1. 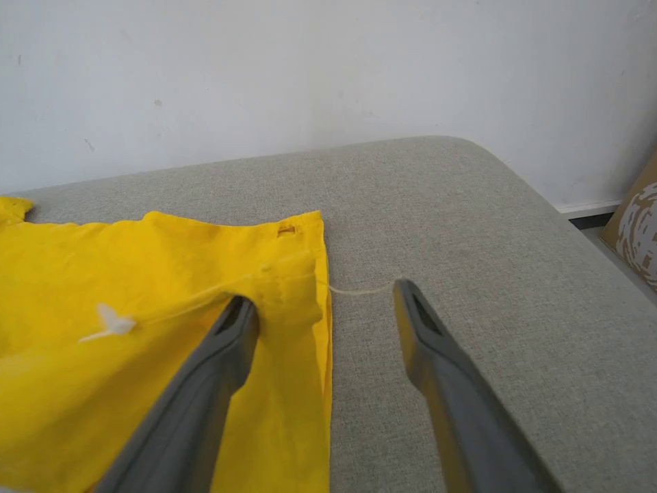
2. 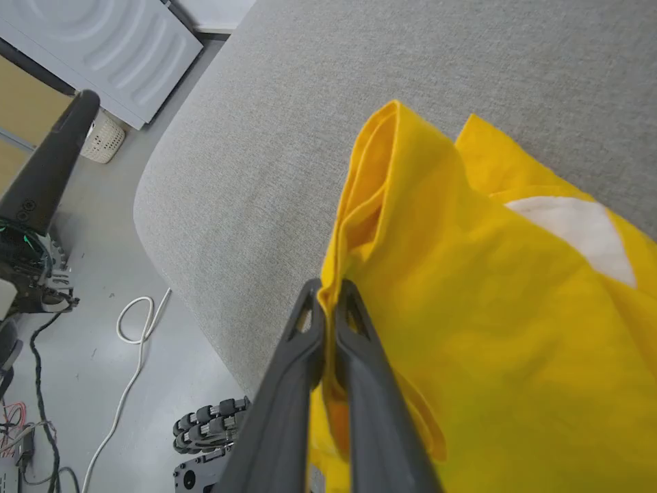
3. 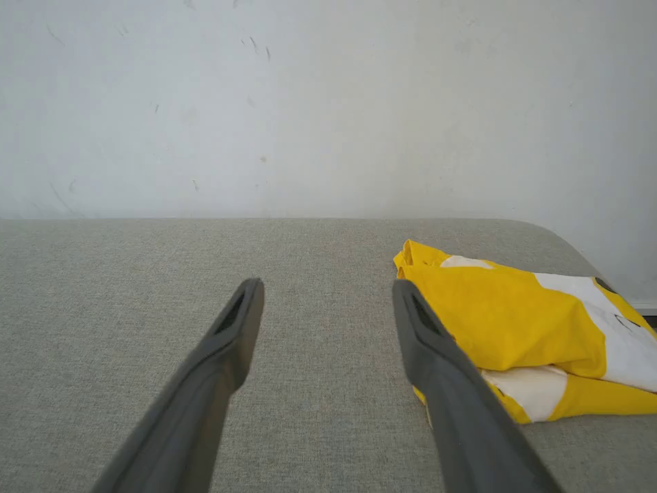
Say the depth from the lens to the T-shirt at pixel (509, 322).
about 27.1 cm
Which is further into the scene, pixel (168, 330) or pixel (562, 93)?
pixel (562, 93)
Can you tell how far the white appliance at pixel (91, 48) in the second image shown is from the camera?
about 124.0 cm
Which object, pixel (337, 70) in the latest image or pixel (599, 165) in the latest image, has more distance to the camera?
pixel (599, 165) in the latest image
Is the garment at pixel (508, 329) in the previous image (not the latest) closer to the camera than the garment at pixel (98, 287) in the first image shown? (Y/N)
Y
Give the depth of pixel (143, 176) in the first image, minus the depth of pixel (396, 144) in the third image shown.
-11.6 cm
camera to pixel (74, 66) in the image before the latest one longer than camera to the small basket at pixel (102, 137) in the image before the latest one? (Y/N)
N
